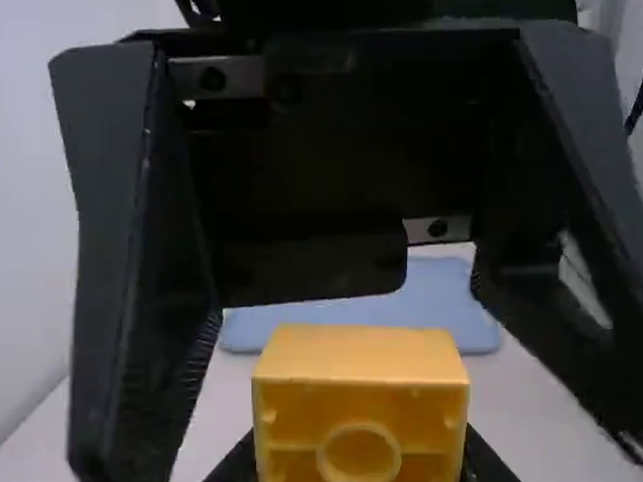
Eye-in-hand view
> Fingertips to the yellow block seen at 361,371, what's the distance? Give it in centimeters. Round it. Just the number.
3
